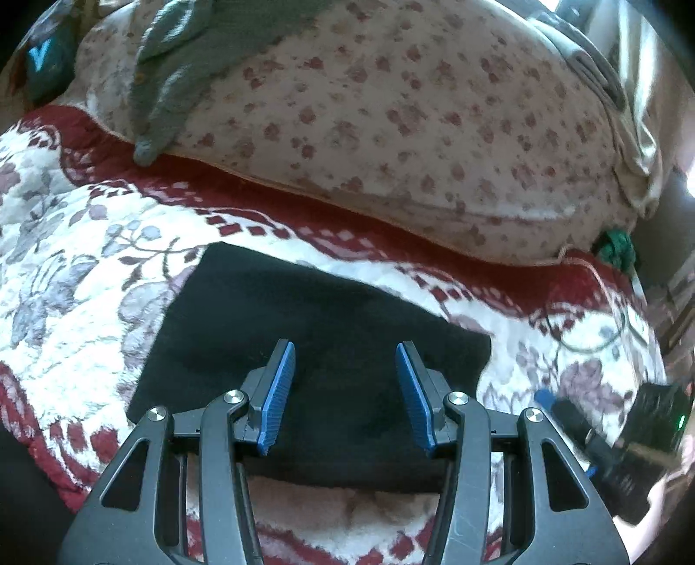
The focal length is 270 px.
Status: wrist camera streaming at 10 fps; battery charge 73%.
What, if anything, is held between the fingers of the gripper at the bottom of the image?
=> The gripper is open and is not holding anything.
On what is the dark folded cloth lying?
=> On a floral-patterned blanket
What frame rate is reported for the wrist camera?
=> 10 fps
Quick one: how much further out is pixel (121, 255) than pixel (445, 450), in inches? Roughly is fine. Number only.
=> 6
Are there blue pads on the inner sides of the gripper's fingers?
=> Yes, there are.
Guess how far the black pants seen at (304, 343) is from the lens. Give it in inches. Roughly is fine. Number only.
=> 7
